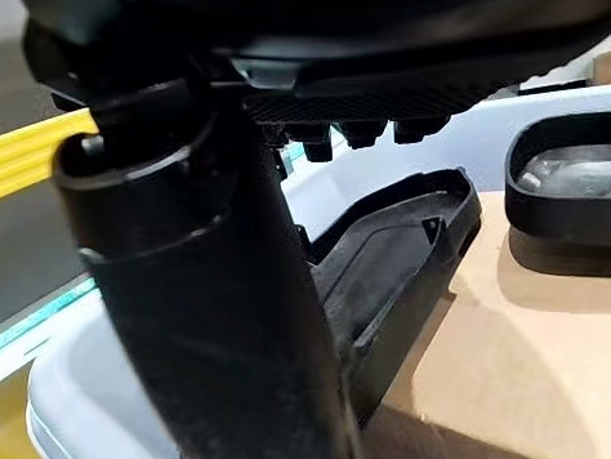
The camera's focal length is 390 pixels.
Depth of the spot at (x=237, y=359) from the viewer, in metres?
0.082

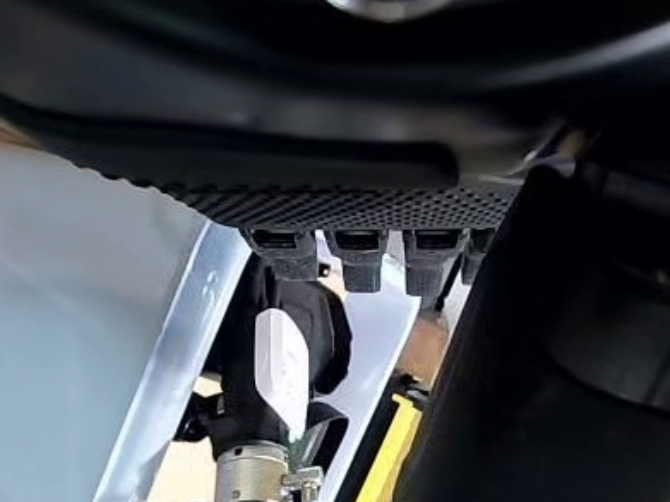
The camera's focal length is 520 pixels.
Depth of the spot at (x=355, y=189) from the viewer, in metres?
0.079

